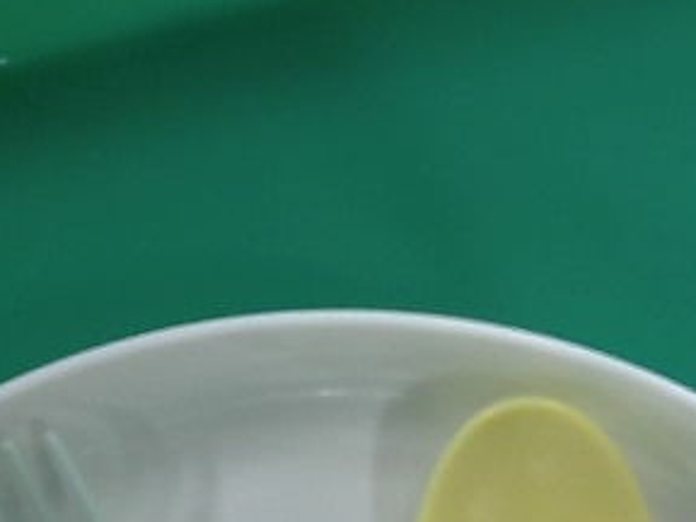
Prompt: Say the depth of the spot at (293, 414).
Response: 14.5 cm or so.

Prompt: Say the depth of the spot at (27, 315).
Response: 15.9 cm or so.

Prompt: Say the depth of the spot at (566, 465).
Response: 13.7 cm or so.

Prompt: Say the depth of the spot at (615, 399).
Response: 13.6 cm or so.

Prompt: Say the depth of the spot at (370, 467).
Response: 14.6 cm or so.

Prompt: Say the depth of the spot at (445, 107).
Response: 15.5 cm or so.

